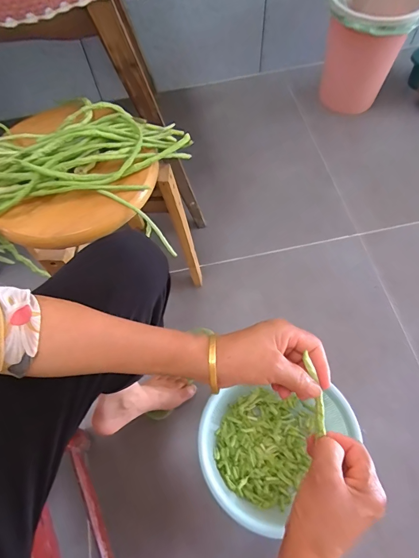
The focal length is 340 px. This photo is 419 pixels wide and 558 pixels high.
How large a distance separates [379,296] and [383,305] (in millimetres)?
27

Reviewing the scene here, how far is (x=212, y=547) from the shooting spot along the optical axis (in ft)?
2.154

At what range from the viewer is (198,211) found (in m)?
0.960

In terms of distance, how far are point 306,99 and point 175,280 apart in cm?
82.8

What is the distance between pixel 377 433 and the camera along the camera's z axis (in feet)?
2.562

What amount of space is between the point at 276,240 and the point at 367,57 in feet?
1.982

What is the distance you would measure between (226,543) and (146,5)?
146.3cm

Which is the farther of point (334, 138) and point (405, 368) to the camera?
point (334, 138)

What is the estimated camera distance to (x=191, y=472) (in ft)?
2.490

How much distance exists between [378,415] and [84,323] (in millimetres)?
761

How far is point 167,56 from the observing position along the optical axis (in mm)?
1256

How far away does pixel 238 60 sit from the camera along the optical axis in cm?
131.5

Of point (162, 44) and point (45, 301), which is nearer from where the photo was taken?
point (45, 301)

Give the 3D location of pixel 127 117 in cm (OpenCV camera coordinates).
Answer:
(-12.9, -25.3, 55.0)

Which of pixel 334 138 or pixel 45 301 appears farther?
pixel 334 138

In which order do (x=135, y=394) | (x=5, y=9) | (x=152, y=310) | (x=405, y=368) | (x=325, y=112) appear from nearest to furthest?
(x=152, y=310)
(x=5, y=9)
(x=135, y=394)
(x=405, y=368)
(x=325, y=112)

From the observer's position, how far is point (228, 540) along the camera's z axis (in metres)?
0.654

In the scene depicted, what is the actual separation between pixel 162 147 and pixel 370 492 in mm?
544

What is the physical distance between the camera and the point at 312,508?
0.276 metres

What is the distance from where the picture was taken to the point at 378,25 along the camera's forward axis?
0.977 metres

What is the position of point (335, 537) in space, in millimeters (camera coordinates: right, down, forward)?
(101, 207, 264)

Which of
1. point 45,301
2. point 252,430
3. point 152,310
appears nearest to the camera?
point 45,301

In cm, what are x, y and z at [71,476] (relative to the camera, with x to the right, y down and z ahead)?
(-29.2, 42.1, 71.1)
